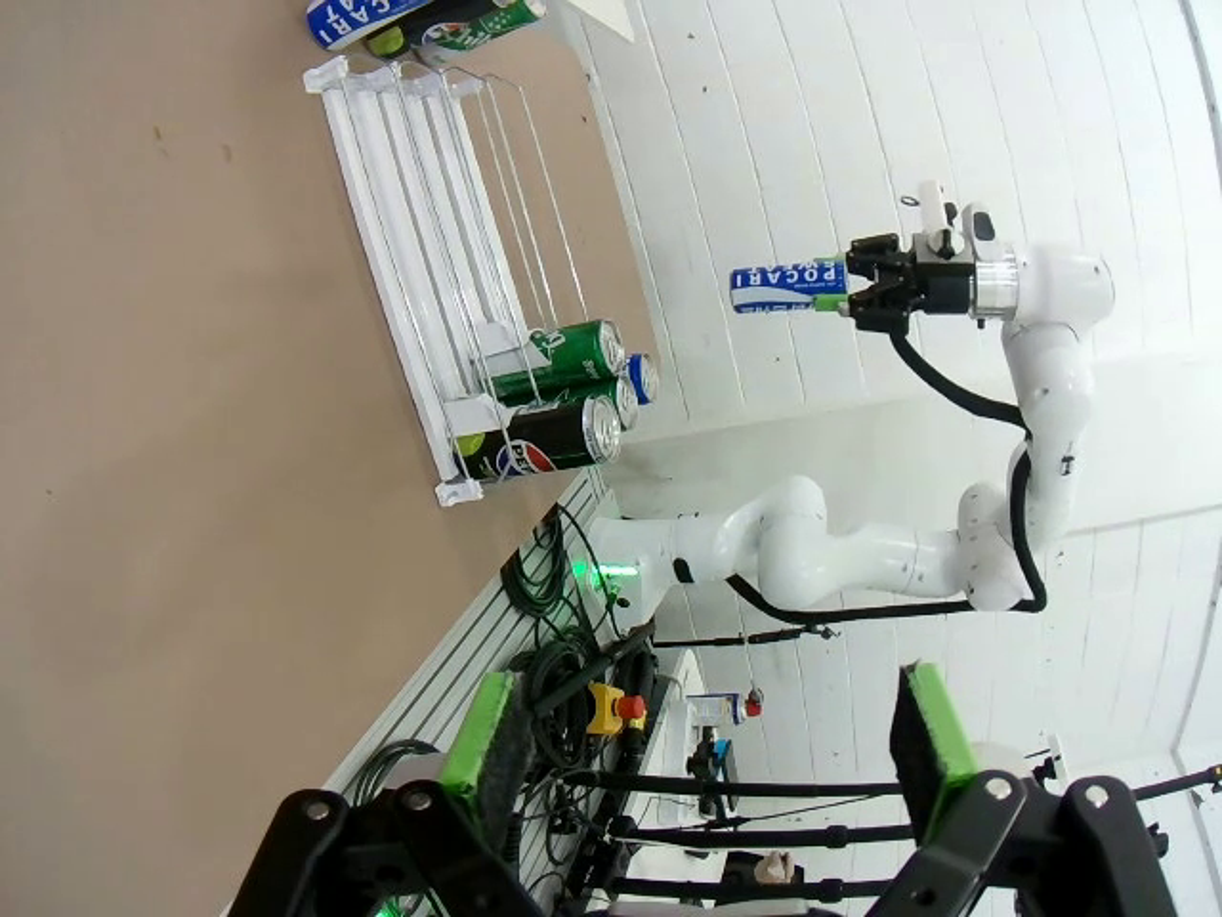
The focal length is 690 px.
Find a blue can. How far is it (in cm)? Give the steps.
Location: (787, 289)
Endpoints: (729, 288), (846, 283)
Span in the image = sqrt((846 - 729)^2 + (288 - 283)^2) = 117 px
True span ≈ 13.0 cm
Depth = focal length * true span / span in the image = 690 * 13.0 / 117 = 76.7 cm
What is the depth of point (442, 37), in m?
0.54
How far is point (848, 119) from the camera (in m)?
1.68
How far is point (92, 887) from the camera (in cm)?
23.1
